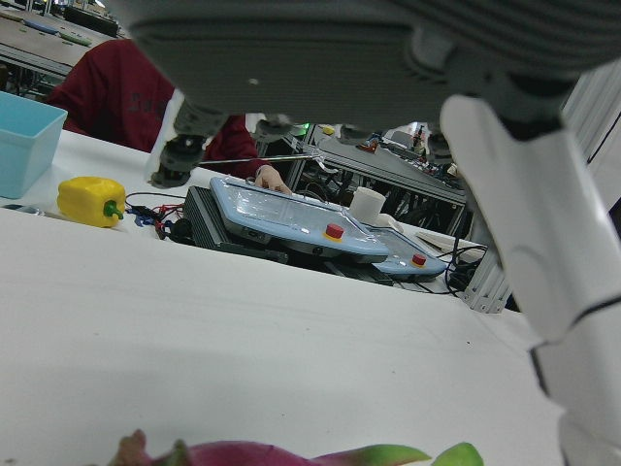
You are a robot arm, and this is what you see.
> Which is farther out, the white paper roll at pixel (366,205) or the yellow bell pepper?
The white paper roll is further.
